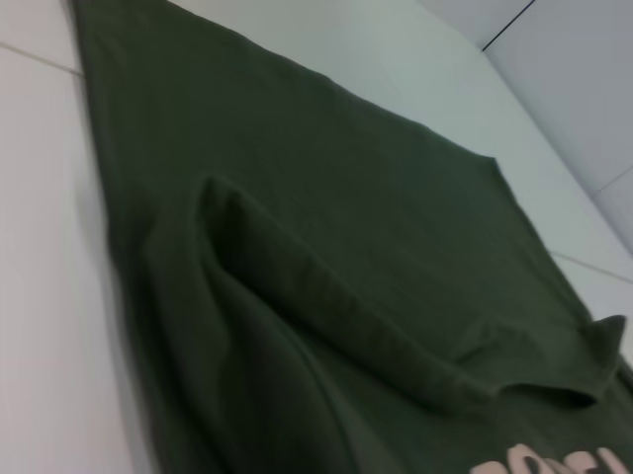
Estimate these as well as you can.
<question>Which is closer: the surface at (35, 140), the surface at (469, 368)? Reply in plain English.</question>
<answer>In the comparison between the surface at (35, 140) and the surface at (469, 368), the closer to the camera is the surface at (35, 140).</answer>
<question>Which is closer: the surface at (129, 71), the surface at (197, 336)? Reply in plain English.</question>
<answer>In the comparison between the surface at (129, 71) and the surface at (197, 336), the closer to the camera is the surface at (197, 336).</answer>
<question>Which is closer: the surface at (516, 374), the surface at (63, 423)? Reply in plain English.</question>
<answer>In the comparison between the surface at (516, 374) and the surface at (63, 423), the closer to the camera is the surface at (63, 423).</answer>
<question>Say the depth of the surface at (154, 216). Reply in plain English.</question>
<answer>The surface at (154, 216) sits 11.1 in from the camera.</answer>
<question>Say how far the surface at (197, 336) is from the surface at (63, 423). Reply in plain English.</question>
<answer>The actual distance between the surface at (197, 336) and the surface at (63, 423) is close to 2.2 in.</answer>
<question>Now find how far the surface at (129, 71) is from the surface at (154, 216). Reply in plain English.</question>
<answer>The surface at (129, 71) lies at a distance from the surface at (154, 216) of about 4.2 in.</answer>
